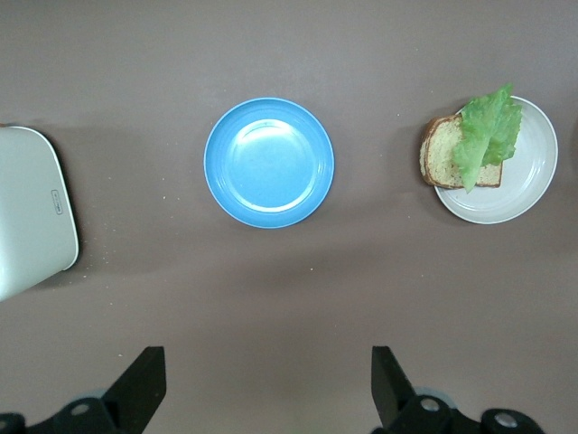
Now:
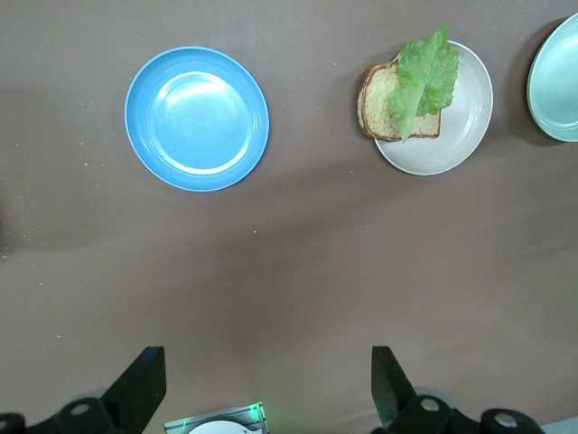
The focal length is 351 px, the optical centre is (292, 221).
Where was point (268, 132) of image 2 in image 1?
[332, 176]
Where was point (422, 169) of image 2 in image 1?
[482, 218]
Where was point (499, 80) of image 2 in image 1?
[565, 133]
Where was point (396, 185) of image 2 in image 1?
[454, 232]
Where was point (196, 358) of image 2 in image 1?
[244, 390]
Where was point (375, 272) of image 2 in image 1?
[428, 318]
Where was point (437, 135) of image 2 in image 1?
[498, 185]
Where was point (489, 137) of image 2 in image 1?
[553, 189]
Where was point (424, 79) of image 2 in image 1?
[488, 132]
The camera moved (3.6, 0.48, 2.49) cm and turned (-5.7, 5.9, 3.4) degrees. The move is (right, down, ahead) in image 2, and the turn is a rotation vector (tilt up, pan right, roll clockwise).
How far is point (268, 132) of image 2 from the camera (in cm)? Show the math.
Same point in image 1: (332, 176)
Lens distortion: small
Without the rotation = (332, 176) rotated by (5.7, -5.9, -3.4) degrees = (292, 139)
Shift in x = 292 − 268 = 24 px
Pixels from centre = 292 − 292 = 0 px
Depth = (focal length × move right − pixels from centre × move ahead) / shift = (351 × 3.6 − 0 × 2.49) / 24 = (1263.6 − 0) / 24 = 1263.6 / 24 = 52.6 cm
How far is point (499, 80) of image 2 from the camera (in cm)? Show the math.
Same point in image 1: (565, 133)
Lens distortion: small
Without the rotation = (565, 133) rotated by (5.7, -5.9, -3.4) degrees = (512, 88)
Shift in x = 512 − 499 = 13 px
Pixels from centre = 512 − 292 = 220 px
Depth = (focal length × move right − pixels from centre × move ahead) / shift = (351 × 3.6 − 220 × 2.49) / 13 = (1263.6 − 547.8) / 13 = 715.8 / 13 = 55.1 cm
